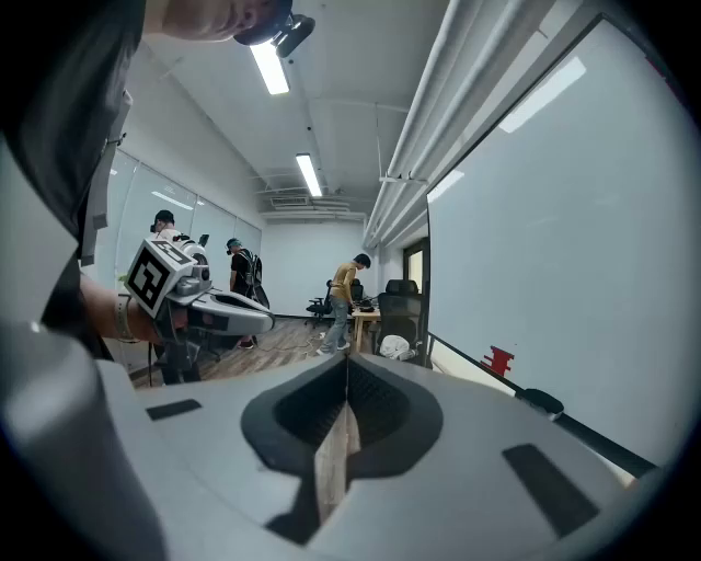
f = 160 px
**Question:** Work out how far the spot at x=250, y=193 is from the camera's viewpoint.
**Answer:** 323.2 centimetres

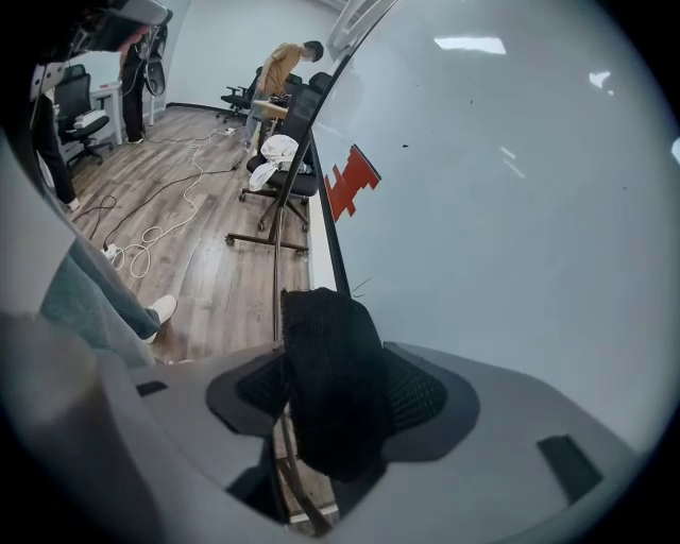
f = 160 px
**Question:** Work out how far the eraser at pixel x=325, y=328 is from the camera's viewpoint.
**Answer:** 9.9 centimetres

